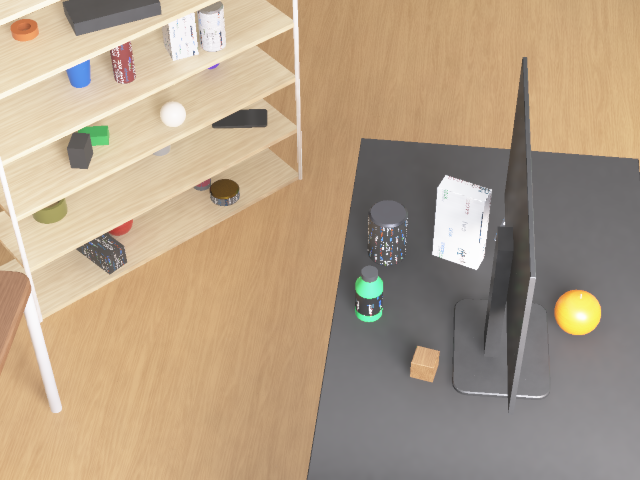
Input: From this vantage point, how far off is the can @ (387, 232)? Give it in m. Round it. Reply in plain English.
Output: The depth is 2.3 meters.
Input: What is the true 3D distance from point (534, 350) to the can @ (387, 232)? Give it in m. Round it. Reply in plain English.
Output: Approximately 0.3 meters.
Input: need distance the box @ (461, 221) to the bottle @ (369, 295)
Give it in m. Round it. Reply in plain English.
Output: That's roughly 0.2 meters.
